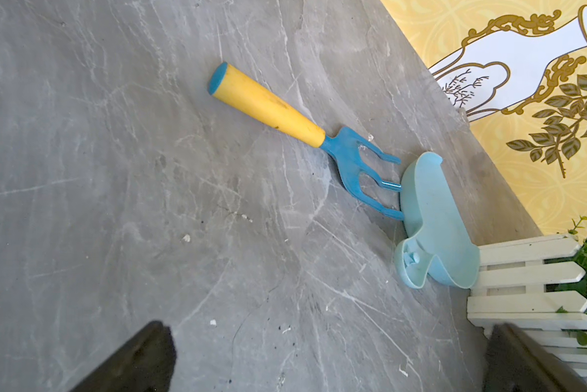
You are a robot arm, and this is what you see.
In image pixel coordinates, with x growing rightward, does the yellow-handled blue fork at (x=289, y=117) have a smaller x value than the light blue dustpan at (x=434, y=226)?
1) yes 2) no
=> 1)
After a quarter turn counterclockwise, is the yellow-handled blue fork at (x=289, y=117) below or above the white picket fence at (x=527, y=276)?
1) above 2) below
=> 2)
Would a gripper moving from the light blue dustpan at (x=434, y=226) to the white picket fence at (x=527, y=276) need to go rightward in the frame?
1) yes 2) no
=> 1)
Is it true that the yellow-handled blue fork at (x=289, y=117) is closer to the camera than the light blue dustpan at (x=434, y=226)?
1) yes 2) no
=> 1)
